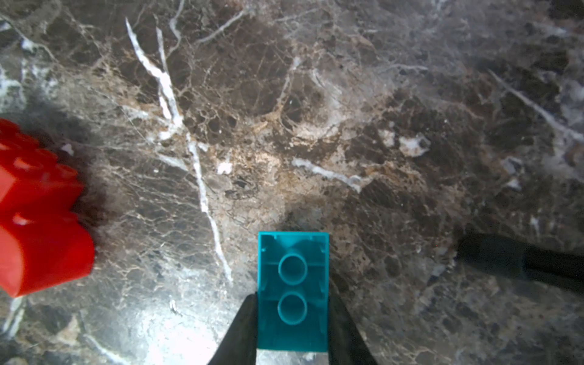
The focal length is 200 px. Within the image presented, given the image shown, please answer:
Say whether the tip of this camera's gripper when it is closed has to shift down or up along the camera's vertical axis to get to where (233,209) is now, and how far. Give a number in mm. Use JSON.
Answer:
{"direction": "up", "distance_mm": 39}

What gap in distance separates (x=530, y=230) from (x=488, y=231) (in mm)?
22

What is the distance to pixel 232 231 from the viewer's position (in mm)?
119

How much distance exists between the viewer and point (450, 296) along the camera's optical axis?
110 mm

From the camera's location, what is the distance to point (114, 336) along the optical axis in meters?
0.117

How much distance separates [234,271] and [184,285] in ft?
0.097

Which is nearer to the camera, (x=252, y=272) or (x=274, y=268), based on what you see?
(x=274, y=268)

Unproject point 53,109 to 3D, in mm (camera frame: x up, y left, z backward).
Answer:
(47, 150, -130)

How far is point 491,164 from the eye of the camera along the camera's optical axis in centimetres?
11.5

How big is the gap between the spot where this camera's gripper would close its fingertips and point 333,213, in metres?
0.049

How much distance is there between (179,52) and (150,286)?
5.27 inches

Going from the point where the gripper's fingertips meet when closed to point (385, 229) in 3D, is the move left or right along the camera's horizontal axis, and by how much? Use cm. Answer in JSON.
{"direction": "right", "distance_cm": 5.3}

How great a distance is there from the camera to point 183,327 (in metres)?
0.115

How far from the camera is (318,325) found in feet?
0.295

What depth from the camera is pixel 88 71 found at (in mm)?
132

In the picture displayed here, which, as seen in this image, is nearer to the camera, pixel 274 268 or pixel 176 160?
pixel 274 268

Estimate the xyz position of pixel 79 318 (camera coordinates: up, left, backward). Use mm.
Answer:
(-71, 121, -118)

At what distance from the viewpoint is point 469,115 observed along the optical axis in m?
0.118

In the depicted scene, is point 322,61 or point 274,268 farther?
point 322,61

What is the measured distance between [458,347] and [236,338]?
0.119 m

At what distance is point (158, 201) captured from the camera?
0.400 feet

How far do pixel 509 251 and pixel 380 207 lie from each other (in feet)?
0.180

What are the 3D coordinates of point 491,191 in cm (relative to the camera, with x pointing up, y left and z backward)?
(-0.2, -11.3, -11.4)

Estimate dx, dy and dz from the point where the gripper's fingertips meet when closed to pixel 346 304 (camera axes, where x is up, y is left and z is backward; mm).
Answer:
(-9, -31, -17)

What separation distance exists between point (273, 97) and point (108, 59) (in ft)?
0.361
